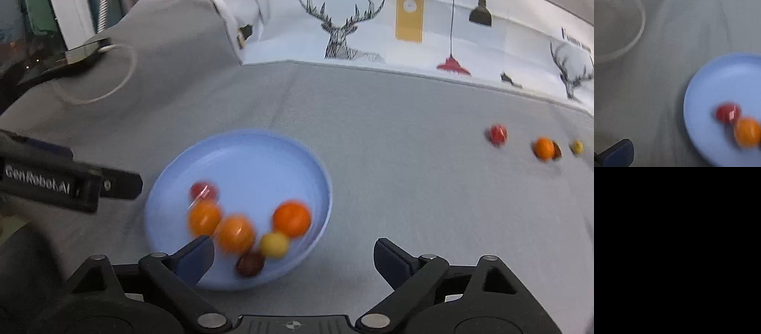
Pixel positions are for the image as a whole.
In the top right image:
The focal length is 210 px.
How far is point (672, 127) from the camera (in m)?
0.272
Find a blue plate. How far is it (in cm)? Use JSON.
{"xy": [746, 77], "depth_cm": 33.0}
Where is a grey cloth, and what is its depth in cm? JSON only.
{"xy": [751, 24], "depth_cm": 42.6}
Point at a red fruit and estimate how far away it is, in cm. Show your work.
Location: (728, 113)
Edges: (715, 115), (741, 111)
Span in the image = sqrt((741 - 715)^2 + (115 - 111)^2) = 26 px
Physical span ≈ 3.5 cm
Distance = focal length * physical span / span in the image = 210 * 3.5 / 26 = 28.3 cm
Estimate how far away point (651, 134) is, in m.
0.230
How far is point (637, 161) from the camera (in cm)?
18.6
